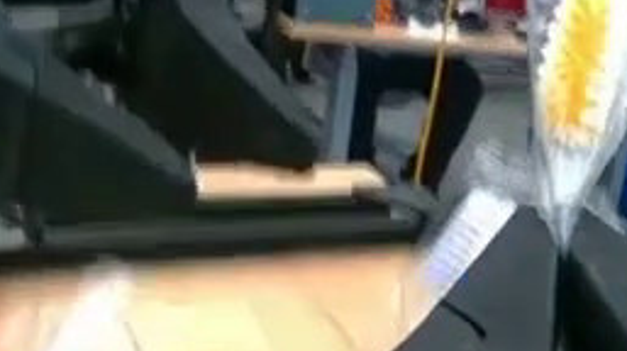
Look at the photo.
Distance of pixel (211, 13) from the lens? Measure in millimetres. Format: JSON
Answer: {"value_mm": 218}
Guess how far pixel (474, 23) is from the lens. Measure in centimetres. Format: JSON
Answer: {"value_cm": 242.4}
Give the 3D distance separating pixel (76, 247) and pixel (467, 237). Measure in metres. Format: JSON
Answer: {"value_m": 0.376}
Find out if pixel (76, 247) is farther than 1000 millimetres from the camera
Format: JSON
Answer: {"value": false}
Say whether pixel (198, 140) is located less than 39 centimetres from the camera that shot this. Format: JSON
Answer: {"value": true}
